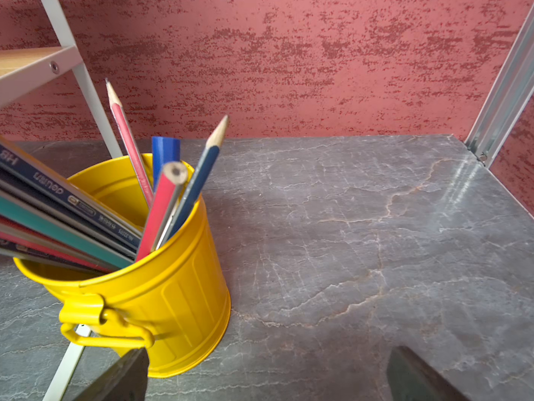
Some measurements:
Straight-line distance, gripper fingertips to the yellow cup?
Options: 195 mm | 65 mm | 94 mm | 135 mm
65 mm

